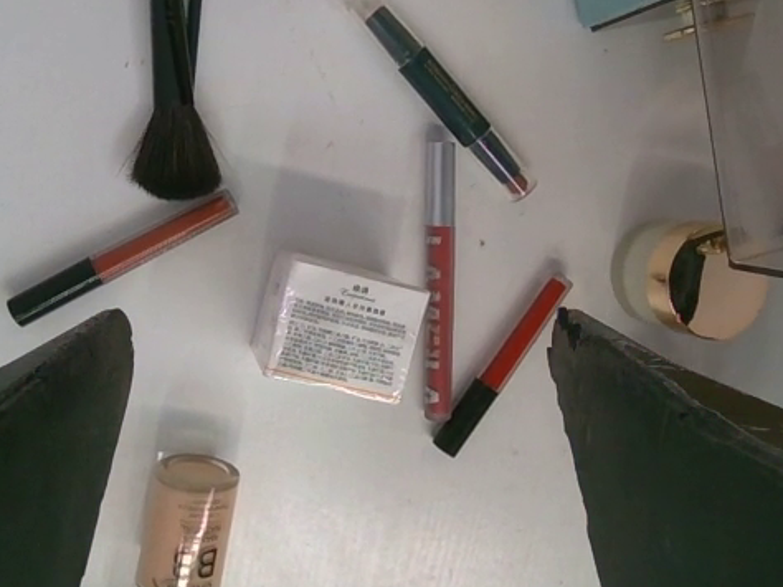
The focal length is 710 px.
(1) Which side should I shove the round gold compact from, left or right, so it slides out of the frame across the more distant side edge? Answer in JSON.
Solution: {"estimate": "right"}
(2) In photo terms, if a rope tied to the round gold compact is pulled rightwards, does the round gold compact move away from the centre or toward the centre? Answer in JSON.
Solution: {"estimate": "away from the centre"}
